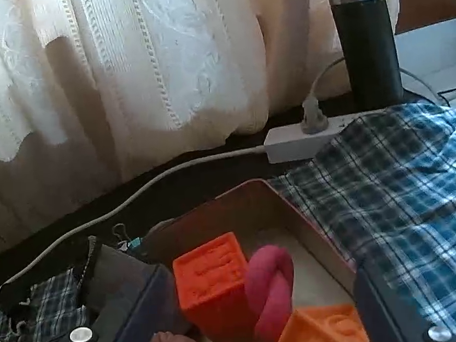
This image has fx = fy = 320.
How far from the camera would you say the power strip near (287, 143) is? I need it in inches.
15.2

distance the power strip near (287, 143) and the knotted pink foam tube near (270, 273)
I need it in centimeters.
22.5

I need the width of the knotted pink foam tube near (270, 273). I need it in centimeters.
2.8

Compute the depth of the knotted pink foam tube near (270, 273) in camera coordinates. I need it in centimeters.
18.7

